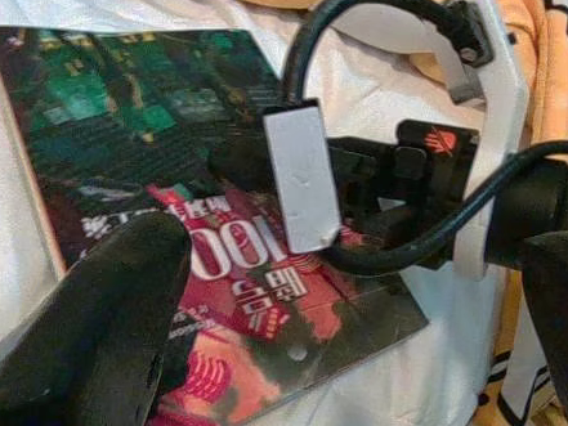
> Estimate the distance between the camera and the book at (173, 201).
22.3 cm
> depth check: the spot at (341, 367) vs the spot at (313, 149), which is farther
The spot at (341, 367)
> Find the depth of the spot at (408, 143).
20.5 cm
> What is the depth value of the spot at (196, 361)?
19.3 cm
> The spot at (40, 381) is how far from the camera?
6.0 cm
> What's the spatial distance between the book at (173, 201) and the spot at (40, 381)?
16.7 cm
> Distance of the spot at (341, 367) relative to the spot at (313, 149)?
12.4 cm
